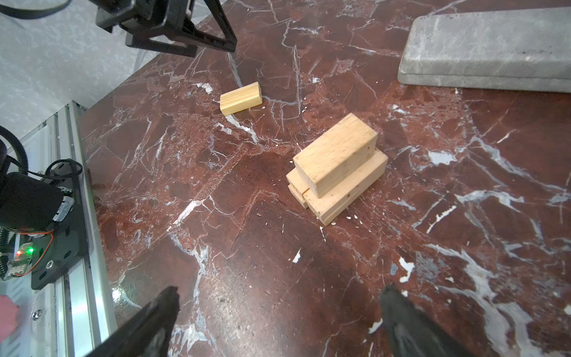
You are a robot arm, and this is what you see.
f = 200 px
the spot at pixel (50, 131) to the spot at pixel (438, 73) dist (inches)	27.9
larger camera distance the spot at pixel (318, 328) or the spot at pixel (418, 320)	spot at pixel (318, 328)
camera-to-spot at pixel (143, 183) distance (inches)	11.0
